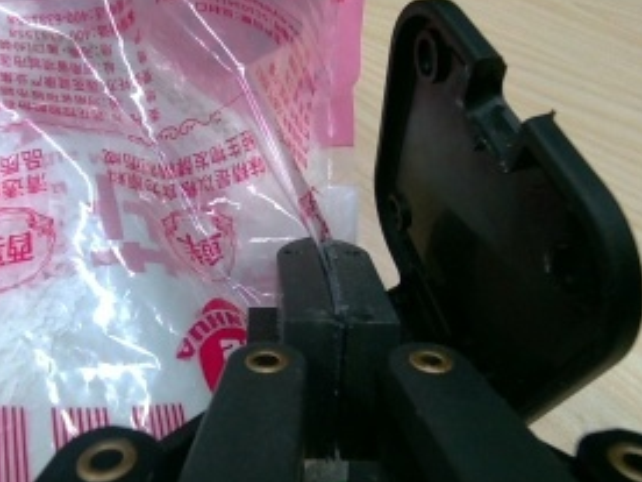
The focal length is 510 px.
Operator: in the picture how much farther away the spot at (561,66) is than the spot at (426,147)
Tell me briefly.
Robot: 0.206 m.
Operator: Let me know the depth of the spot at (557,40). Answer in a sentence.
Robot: I'd say 0.331 m.
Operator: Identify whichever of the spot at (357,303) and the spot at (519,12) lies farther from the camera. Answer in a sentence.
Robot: I'd go with the spot at (519,12).
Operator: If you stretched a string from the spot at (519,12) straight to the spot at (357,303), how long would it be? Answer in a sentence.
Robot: It comes to 0.334 m.
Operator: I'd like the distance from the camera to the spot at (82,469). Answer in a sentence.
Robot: The depth is 0.053 m.
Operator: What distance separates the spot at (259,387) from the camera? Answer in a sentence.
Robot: It's about 0.066 m away.
